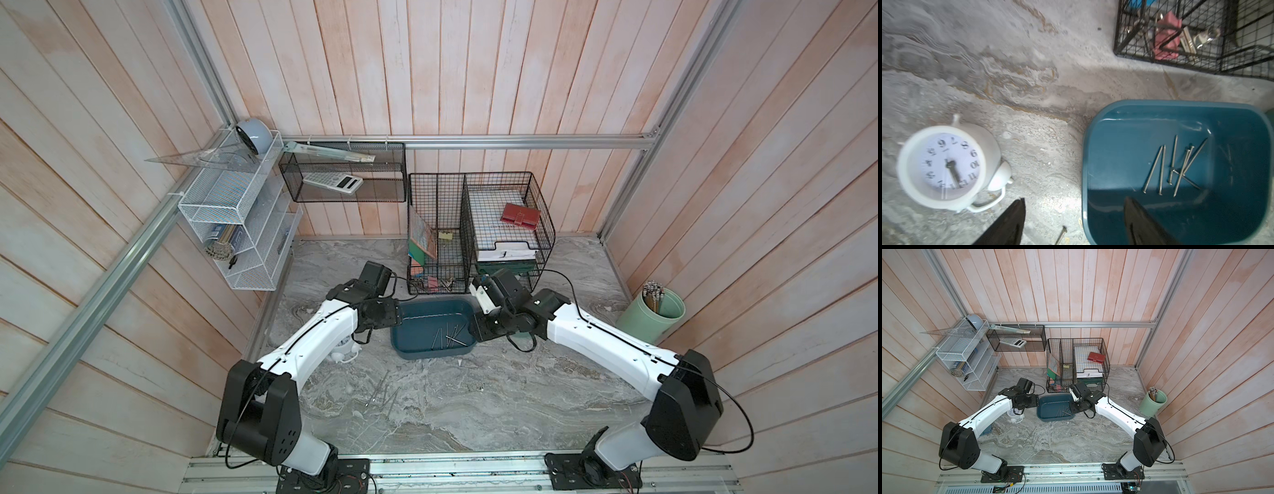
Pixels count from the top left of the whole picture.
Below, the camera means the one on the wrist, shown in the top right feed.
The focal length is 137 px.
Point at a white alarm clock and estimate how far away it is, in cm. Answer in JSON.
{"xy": [943, 167], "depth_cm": 15.6}
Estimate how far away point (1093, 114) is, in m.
0.204
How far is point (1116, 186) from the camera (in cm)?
21.3
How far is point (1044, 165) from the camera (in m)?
0.198
